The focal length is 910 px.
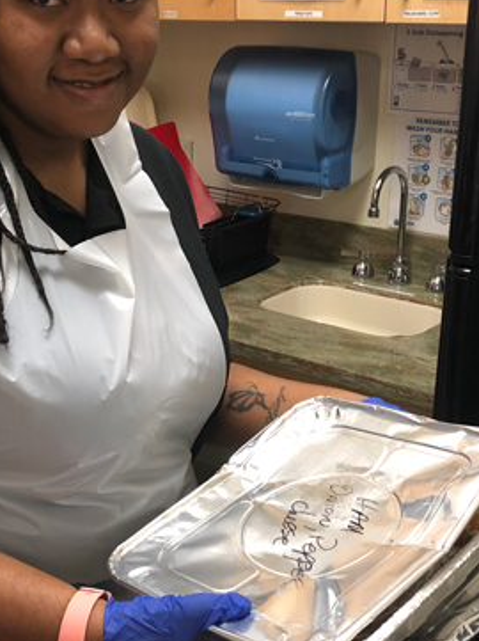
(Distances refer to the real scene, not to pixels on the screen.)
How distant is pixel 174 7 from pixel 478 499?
5.50ft

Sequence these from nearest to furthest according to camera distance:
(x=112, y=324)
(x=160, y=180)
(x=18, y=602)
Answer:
(x=18, y=602), (x=112, y=324), (x=160, y=180)

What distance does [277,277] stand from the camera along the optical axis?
2429 millimetres

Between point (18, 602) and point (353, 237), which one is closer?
point (18, 602)

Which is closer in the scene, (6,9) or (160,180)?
(6,9)

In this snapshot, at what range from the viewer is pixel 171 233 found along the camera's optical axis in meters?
1.07

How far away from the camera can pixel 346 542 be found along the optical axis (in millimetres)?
846

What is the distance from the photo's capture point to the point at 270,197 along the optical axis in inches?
103

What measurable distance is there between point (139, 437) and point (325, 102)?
4.65 ft

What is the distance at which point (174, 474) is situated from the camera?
1.04 metres

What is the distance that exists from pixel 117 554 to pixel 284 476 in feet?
0.67

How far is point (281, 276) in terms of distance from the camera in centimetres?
244

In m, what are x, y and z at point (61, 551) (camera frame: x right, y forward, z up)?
(-0.19, 0.96, -0.25)

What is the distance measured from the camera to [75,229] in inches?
37.7

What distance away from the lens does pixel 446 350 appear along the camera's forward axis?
4.75ft

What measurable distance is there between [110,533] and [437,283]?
1475mm

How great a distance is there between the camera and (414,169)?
2338 millimetres

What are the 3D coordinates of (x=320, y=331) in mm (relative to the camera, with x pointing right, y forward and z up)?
(175, 1999, -24)

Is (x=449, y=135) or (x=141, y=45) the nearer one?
(x=141, y=45)

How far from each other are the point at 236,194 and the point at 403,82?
23.1 inches

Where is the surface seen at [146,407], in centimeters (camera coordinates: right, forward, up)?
(-10, 95, -9)

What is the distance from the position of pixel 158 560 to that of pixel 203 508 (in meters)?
0.08

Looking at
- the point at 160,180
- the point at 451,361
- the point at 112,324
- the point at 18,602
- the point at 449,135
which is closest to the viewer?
the point at 18,602
